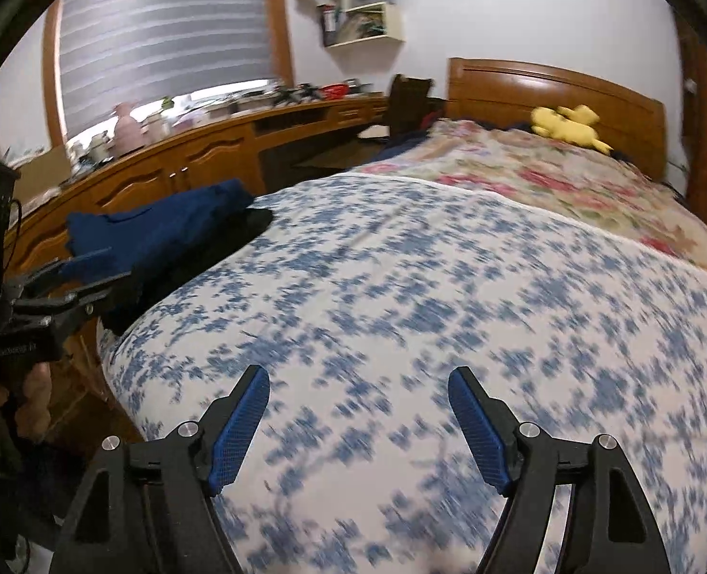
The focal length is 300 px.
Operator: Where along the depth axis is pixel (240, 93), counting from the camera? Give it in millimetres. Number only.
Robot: 1364
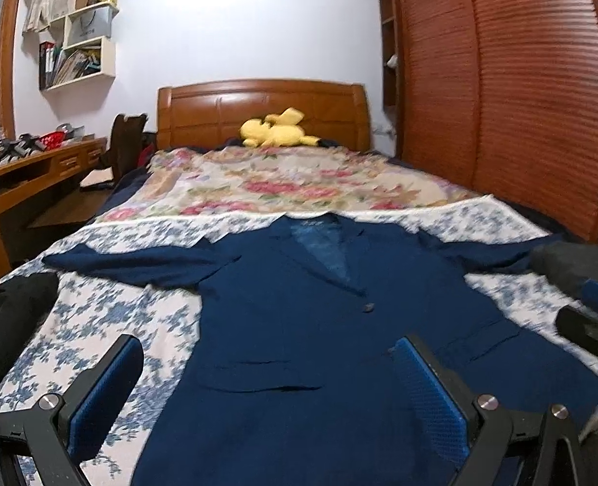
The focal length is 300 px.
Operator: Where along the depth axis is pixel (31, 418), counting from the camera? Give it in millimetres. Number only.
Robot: 43
